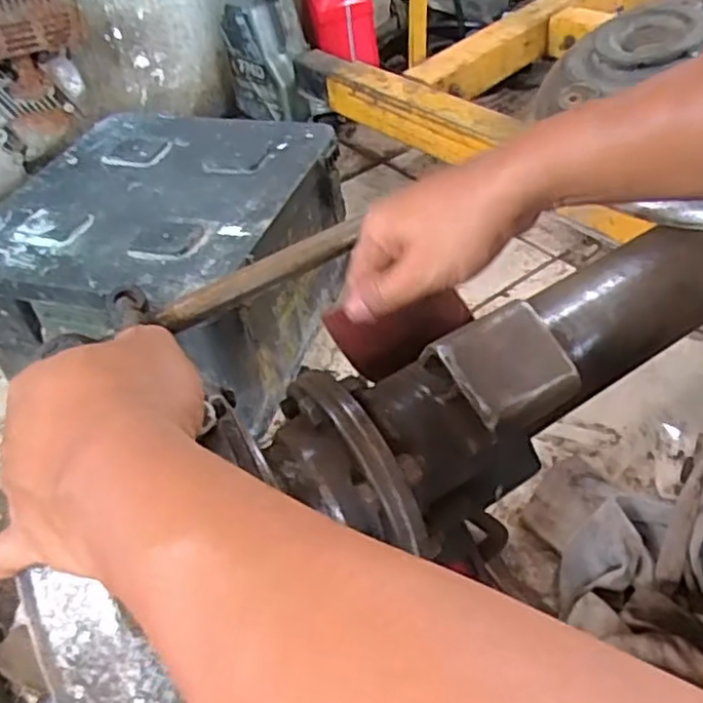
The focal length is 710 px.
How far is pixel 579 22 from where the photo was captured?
45.72 inches

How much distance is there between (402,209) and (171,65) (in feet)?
3.600

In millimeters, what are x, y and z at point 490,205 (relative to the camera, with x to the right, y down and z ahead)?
(71, -75, 361)

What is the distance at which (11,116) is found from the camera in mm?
966

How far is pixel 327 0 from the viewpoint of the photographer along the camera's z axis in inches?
49.16

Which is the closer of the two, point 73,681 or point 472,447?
point 73,681

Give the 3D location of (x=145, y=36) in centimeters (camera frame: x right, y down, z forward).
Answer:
(-37.3, -57.0, 124.7)

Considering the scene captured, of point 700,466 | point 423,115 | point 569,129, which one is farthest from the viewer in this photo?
point 423,115

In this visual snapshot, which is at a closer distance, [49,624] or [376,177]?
[49,624]

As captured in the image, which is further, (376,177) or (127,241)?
(376,177)

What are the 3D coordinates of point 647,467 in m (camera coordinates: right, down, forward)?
(0.302, 0.116, 0.742)

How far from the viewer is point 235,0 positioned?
1.210m

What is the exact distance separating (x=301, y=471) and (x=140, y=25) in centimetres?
112.3

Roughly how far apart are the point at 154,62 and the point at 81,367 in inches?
46.33

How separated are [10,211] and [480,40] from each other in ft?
2.566

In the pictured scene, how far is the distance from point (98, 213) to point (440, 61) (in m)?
0.634

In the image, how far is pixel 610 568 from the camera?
2.097 ft

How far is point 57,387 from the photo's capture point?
272mm

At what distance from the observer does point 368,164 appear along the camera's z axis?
125.9 centimetres

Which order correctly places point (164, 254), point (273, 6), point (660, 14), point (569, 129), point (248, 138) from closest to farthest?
point (569, 129) → point (660, 14) → point (164, 254) → point (248, 138) → point (273, 6)

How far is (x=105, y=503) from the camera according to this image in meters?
0.220

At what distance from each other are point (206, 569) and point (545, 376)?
0.838ft

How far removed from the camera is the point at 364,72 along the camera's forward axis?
1122mm
